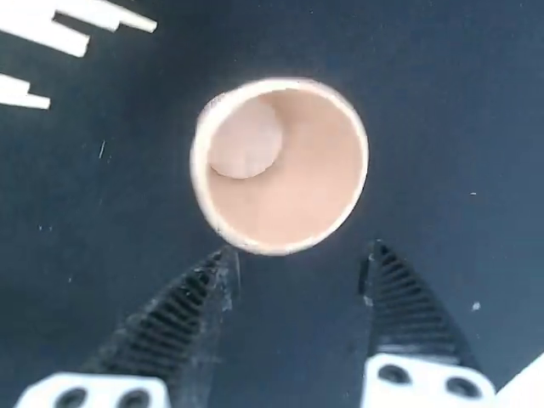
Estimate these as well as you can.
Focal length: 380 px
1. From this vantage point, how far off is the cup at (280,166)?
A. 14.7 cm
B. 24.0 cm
B
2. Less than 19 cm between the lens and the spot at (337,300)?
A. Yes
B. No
B
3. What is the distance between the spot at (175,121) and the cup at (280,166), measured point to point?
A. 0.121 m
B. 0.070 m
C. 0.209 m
B
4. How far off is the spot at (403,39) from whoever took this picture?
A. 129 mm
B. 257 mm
B
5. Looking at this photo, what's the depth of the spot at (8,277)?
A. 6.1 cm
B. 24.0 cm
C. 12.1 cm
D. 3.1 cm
B
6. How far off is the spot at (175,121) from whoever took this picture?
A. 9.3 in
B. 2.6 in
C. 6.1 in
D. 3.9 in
A
